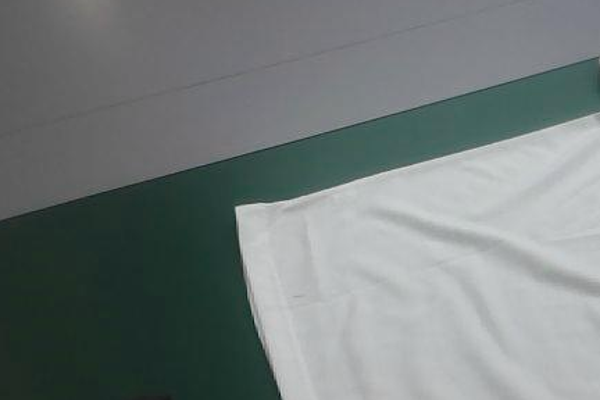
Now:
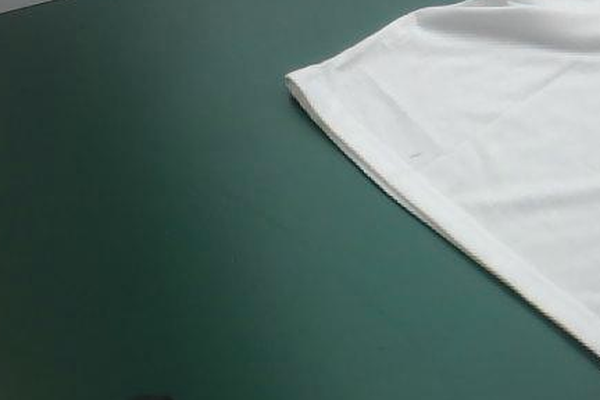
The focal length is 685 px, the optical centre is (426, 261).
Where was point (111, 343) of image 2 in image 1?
out of view
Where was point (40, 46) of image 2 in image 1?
[177, 208]
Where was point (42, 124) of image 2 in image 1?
[175, 274]
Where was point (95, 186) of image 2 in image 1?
[216, 328]
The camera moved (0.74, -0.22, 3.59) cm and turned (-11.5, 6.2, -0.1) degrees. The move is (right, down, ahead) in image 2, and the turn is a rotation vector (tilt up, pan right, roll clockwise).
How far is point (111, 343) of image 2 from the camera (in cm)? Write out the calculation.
In image 1: out of view, so can't triangulate
Estimated depth ≈ 38.8 cm
